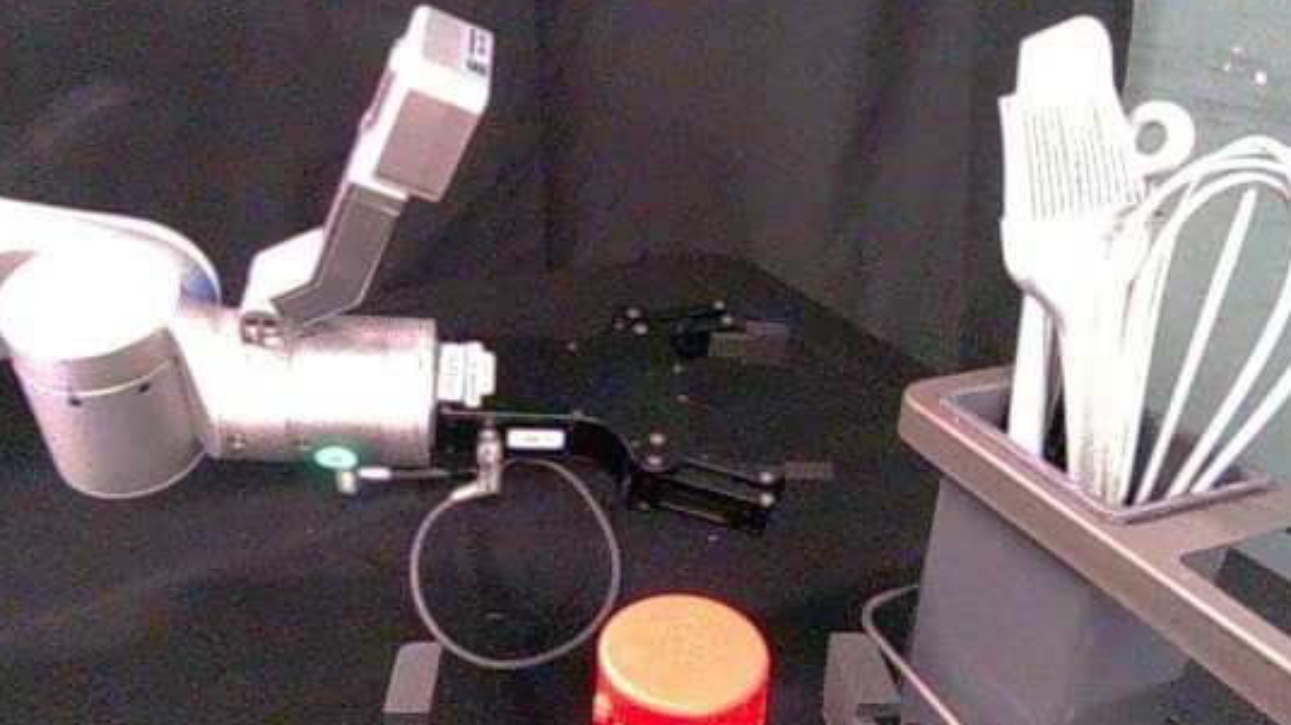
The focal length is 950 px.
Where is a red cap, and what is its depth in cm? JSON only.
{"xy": [682, 665], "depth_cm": 15.7}
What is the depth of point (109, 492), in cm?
35.3
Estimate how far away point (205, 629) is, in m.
0.412
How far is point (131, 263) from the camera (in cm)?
34.3
